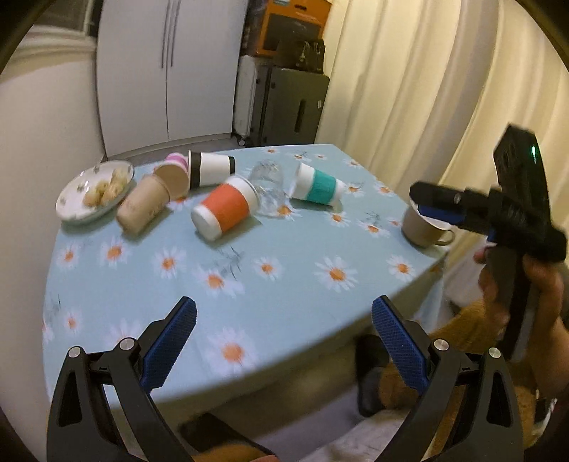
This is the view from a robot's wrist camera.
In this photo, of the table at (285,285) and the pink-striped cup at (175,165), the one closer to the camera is the table.
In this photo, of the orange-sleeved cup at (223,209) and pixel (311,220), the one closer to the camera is the orange-sleeved cup at (223,209).
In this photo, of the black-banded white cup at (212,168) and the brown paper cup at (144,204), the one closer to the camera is the brown paper cup.
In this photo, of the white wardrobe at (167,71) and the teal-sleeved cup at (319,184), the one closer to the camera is the teal-sleeved cup.
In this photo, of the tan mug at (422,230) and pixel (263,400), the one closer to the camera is the tan mug at (422,230).
